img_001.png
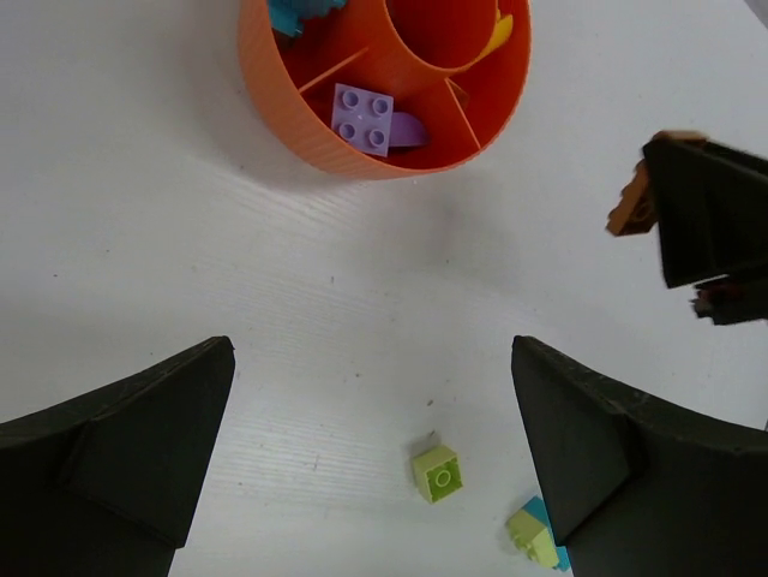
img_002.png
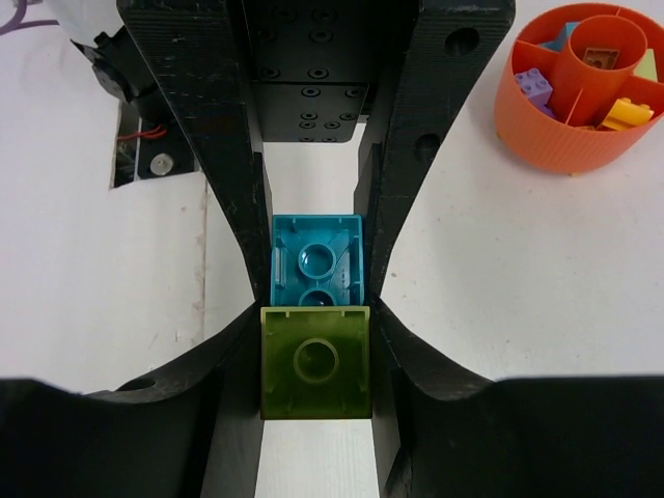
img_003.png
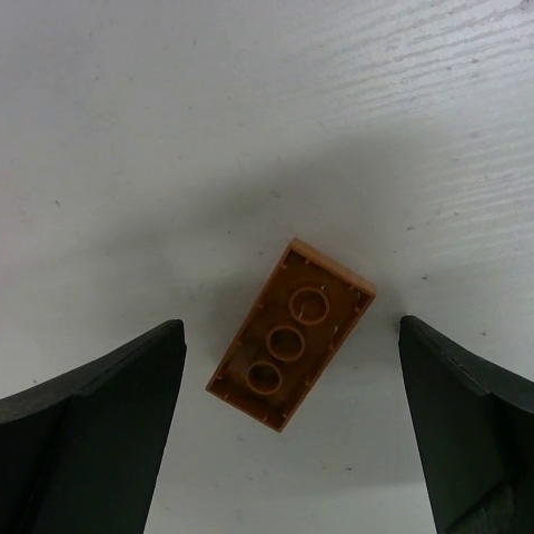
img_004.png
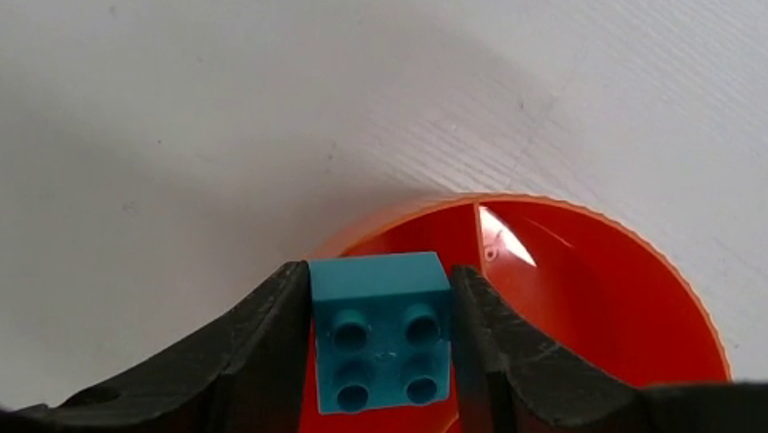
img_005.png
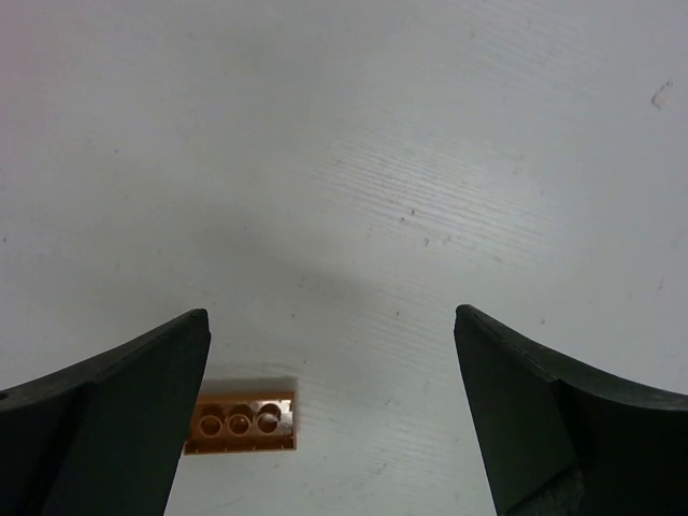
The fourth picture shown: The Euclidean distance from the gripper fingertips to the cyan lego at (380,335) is 1.7cm.
